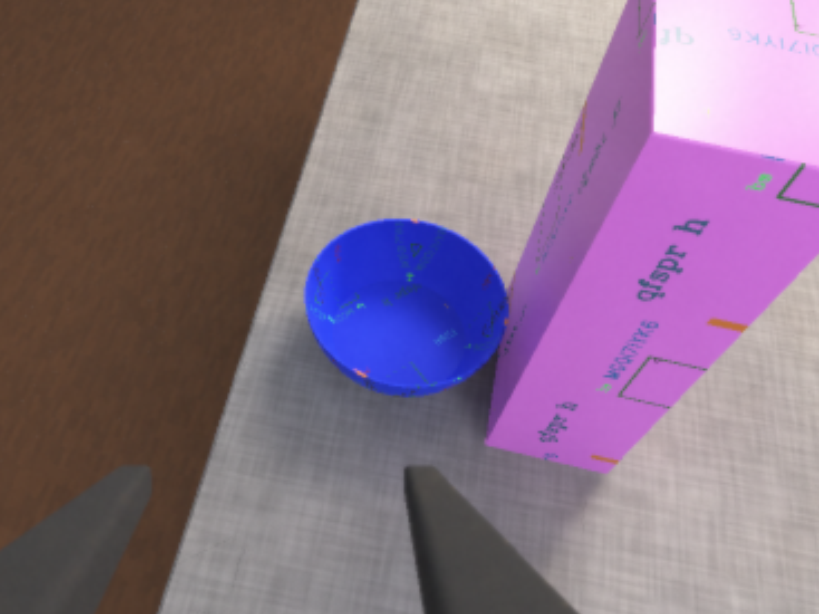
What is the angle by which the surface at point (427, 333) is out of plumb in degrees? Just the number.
90

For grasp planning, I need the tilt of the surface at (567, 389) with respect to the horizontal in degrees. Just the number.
90

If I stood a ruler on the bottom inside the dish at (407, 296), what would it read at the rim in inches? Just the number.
1.5

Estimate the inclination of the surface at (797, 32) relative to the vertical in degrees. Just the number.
90

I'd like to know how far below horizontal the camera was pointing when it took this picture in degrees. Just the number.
55

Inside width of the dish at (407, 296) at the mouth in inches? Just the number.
4.1

